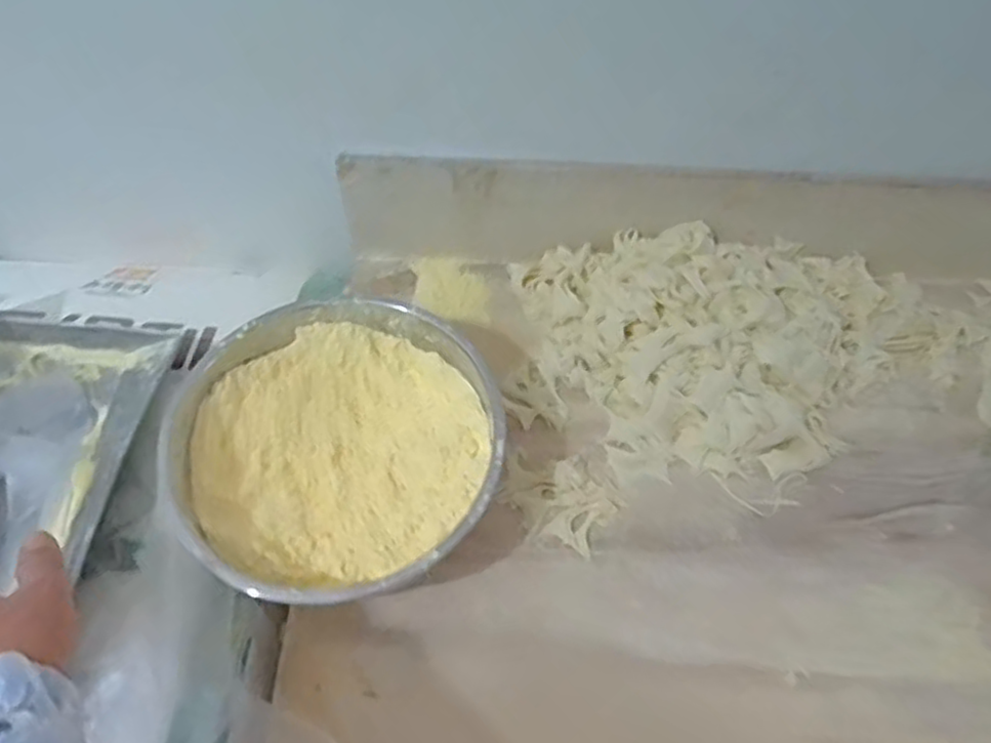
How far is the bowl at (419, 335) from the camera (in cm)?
58.1
